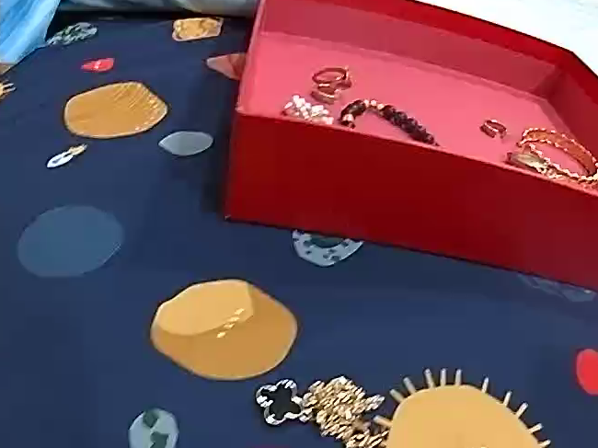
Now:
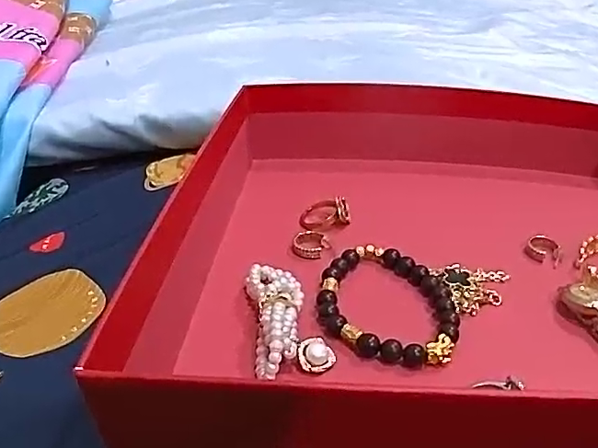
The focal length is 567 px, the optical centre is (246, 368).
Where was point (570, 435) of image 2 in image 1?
[535, 205]
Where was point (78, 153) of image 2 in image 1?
[109, 3]
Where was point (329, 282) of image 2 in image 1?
[348, 117]
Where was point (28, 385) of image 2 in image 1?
[116, 156]
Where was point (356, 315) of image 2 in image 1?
hidden
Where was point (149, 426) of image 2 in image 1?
[274, 159]
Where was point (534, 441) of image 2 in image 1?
[513, 205]
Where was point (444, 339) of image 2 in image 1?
hidden
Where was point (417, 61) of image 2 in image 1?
out of view
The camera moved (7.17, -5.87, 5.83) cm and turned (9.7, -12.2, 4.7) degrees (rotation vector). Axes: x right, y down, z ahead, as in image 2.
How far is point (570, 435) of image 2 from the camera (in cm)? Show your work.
Same point in image 1: (535, 205)
Lens distortion: too large to triangulate
Depth by eye ≈ 11.7 cm
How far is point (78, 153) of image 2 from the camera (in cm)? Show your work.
Same point in image 1: (109, 3)
Lens distortion: too large to triangulate
Depth by eye ≈ 34.8 cm
